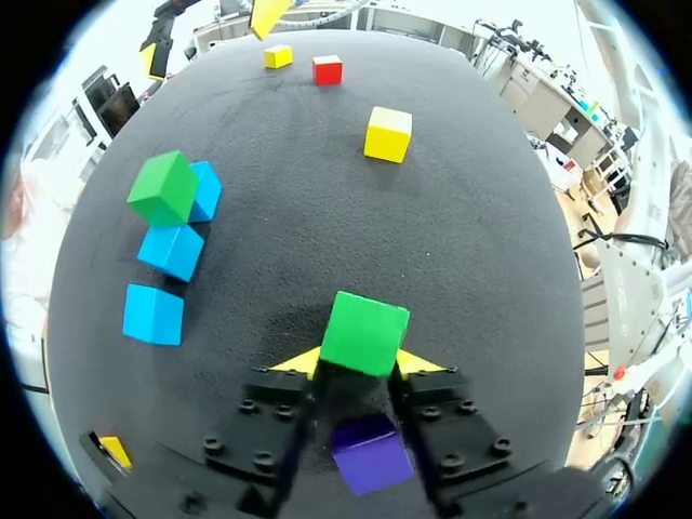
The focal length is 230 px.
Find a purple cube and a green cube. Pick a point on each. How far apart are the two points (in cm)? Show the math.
Purple cube: at (370, 455), depth ~ 7.2 cm
Green cube: at (363, 332), depth ~ 8.9 cm
Gap across the image ~ 5.5 cm
Depth gap = 8.9 - 7.2 = 1.7 cm
Distance = sqrt(gap across the image**2 + depth gap**2) = sqrt(5.5**2 + 1.7**2) = 5.8 cm
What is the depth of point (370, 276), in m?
0.131
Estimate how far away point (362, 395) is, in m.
0.108
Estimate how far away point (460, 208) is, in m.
0.155
